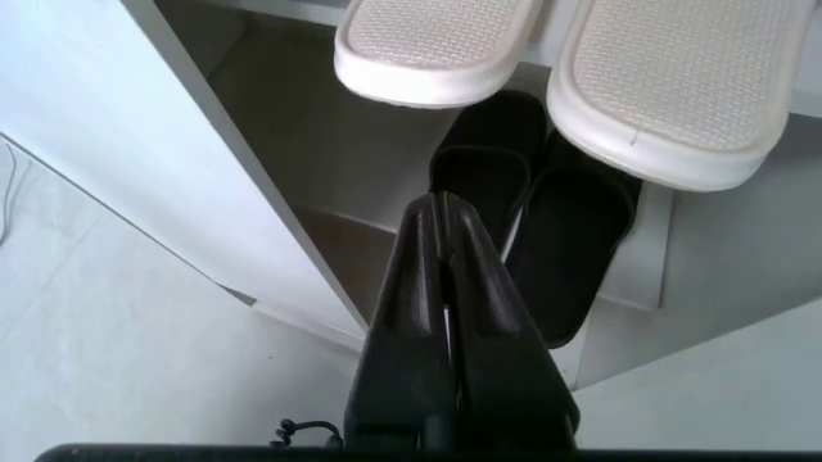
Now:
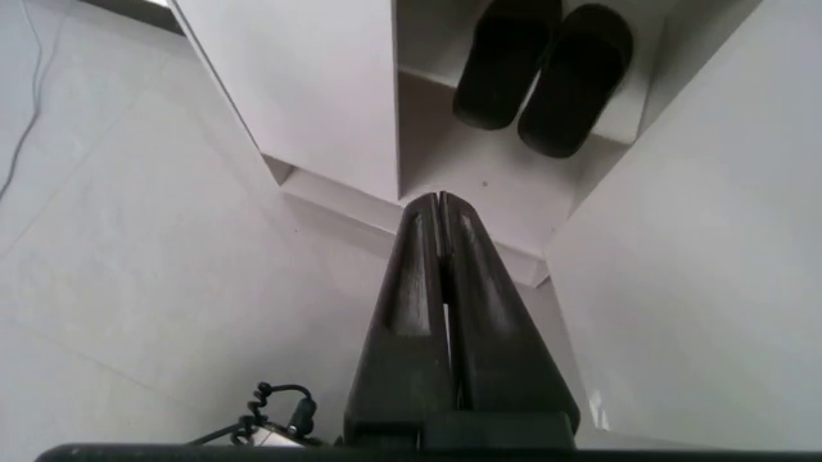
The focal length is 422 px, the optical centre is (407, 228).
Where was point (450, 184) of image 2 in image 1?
hidden
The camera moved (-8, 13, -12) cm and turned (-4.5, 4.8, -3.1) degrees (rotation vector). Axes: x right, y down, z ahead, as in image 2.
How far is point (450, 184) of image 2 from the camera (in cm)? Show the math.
Same point in image 1: hidden, so can't triangulate
Depth by eye ≈ 69.7 cm
